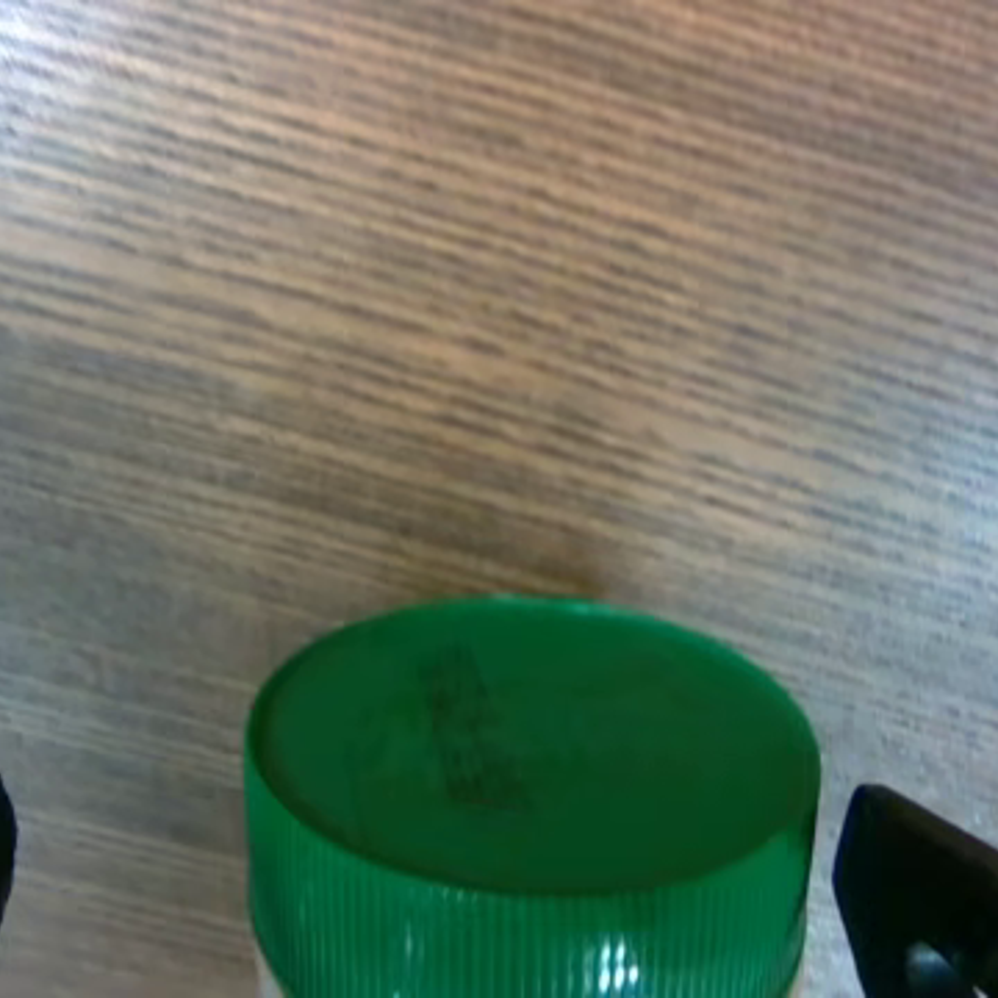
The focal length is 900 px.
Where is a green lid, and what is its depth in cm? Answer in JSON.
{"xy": [533, 766], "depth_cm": 9.4}
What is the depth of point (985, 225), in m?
0.12
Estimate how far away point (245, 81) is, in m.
0.12
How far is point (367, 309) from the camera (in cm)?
12.7
